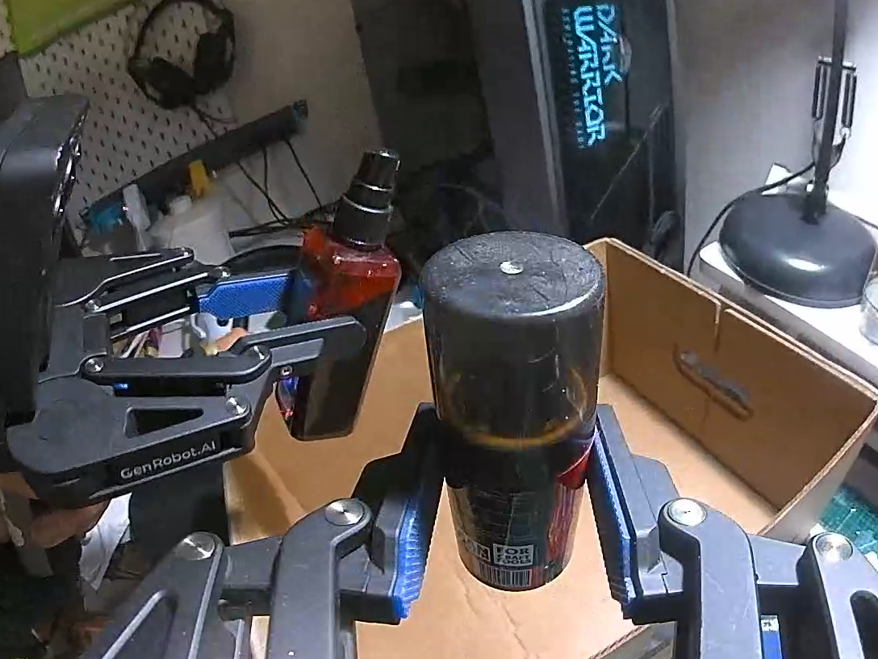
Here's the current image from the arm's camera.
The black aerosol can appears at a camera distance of 8.0cm.
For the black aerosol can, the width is 3.0cm.
